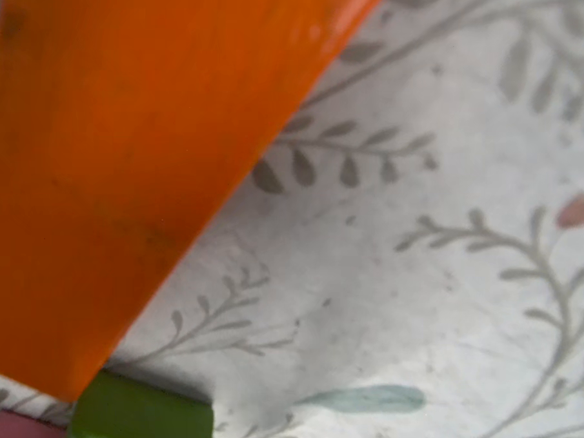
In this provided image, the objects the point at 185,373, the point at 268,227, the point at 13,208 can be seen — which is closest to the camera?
the point at 13,208

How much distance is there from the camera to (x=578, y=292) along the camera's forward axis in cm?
8.2

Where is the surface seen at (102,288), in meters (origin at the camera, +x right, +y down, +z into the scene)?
(-0.027, 0.009, 0.057)

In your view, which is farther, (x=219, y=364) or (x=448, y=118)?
(x=219, y=364)

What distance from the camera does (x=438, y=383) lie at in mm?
95

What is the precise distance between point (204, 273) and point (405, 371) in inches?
1.80

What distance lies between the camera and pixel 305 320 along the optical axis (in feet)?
0.272

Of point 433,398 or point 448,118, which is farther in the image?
point 433,398

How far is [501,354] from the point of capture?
0.297 feet

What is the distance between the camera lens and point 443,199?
0.070 metres

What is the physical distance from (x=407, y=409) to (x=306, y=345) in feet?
0.098

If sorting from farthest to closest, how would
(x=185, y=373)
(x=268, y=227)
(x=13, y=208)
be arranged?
1. (x=185, y=373)
2. (x=268, y=227)
3. (x=13, y=208)

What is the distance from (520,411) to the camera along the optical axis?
0.101 metres

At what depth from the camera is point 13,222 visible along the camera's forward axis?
0.049 meters

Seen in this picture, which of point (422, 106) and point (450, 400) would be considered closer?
point (422, 106)

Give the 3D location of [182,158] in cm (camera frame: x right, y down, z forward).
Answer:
(-1.2, -0.6, 4.7)

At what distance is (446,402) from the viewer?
0.099 meters

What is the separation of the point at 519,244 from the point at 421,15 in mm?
38

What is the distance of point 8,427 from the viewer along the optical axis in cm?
9.5

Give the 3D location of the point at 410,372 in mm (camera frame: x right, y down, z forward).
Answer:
(23, 29, 93)

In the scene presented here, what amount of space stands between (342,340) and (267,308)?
0.054 ft

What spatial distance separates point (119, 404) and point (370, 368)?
0.173 ft
